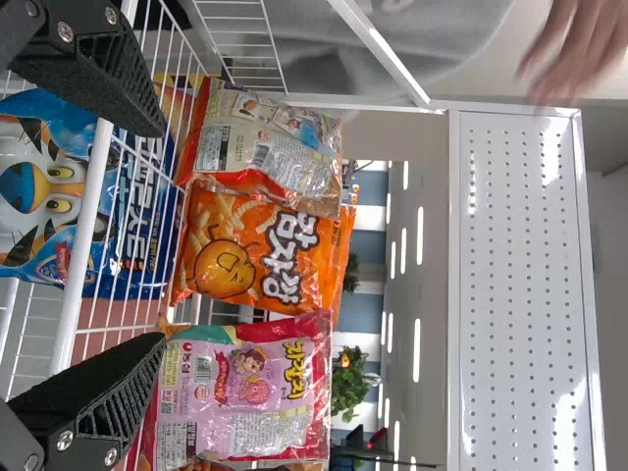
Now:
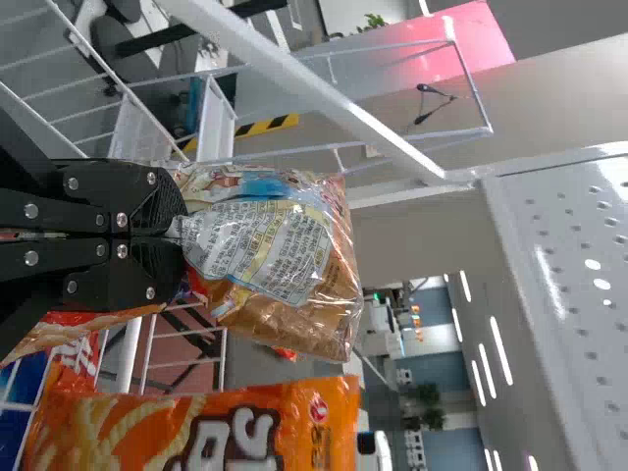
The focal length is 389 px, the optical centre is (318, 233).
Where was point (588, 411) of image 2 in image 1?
[461, 238]
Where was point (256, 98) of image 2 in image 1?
out of view
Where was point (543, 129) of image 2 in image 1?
[515, 49]
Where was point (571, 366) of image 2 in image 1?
[461, 219]
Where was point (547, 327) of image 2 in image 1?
[457, 199]
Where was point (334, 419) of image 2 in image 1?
[343, 225]
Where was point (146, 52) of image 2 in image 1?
out of view
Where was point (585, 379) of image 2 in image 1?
[465, 225]
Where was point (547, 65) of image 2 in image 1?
out of view
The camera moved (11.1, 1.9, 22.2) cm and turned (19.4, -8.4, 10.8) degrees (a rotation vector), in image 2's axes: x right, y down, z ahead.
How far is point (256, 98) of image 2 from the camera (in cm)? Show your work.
Same point in image 1: out of view, so can't triangulate
Depth by eye ≈ 214.5 cm
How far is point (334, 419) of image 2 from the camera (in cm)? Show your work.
Same point in image 1: (343, 225)
Lens distortion: small
With the camera's turn undone = (343, 225) rotated by (-19.4, 8.4, -10.8) degrees = (415, 351)
Shift in x = 415 − 334 = 81 px
Pixels from centre = 415 − 318 = 97 px
Depth = (focal length × move right − pixels from centre × move ahead) / shift = (389 × 11.1 − 97 × 22.2) / 81 = (4317.9 − 2153.4) / 81 = 2164.5 / 81 = 26.7 cm
